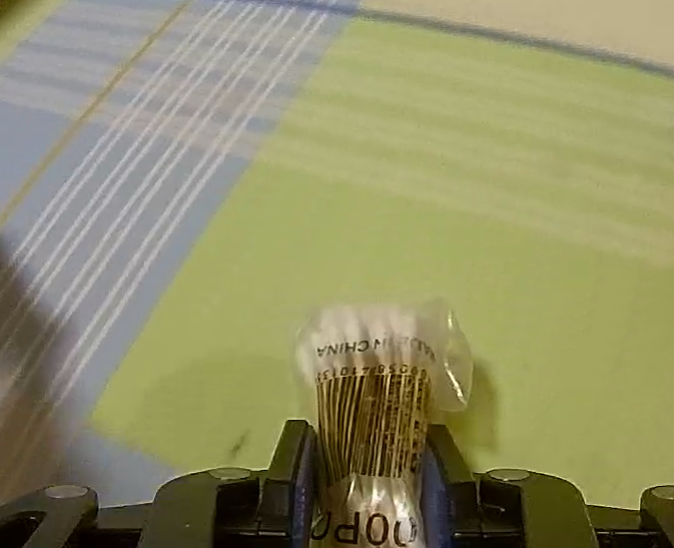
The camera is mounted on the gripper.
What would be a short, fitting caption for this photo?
Gripper holding a pack of cotton swabs
How far do you reckon pixel (376, 48) is from the swab bag at (381, 372)?
~0.151m.
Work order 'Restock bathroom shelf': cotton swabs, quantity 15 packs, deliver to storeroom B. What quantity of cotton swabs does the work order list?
15 packs
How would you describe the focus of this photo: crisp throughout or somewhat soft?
Somewhat soft
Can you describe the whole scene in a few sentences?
A black two-fingered gripper holds a clear plastic packet of cotton swabs with white tips. Beneath it is a surface patterned in green and blue blocks with pale stripes. A beige area shows beyond the surface's edge at the top right.
